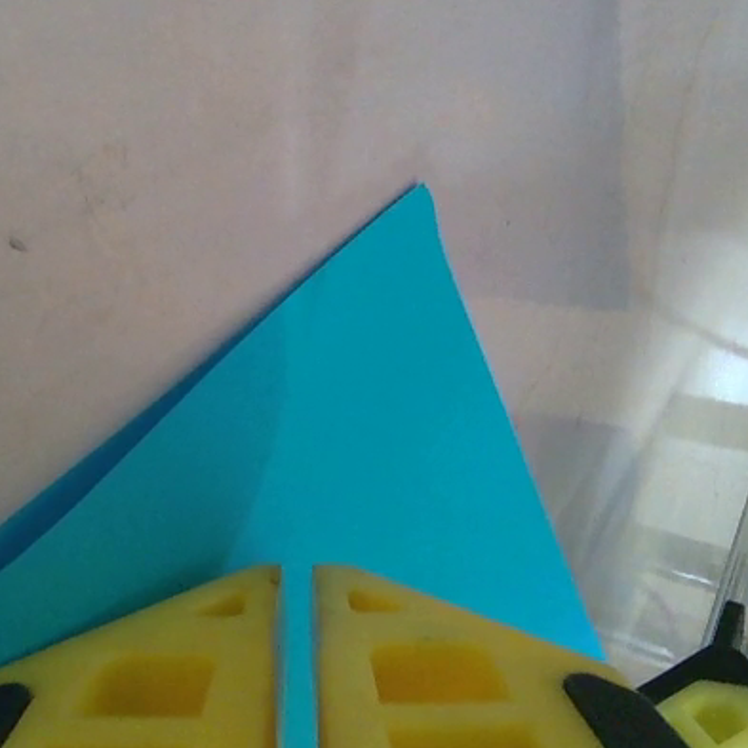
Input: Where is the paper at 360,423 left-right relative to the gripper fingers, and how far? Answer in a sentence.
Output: Seen from the wrist camera, the paper at 360,423 is offset from the fingertips by 10 millimetres right.
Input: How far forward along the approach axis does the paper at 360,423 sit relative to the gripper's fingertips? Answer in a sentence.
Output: The fingertips would draw level with the paper at 360,423 after a forward move of 28 millimetres.
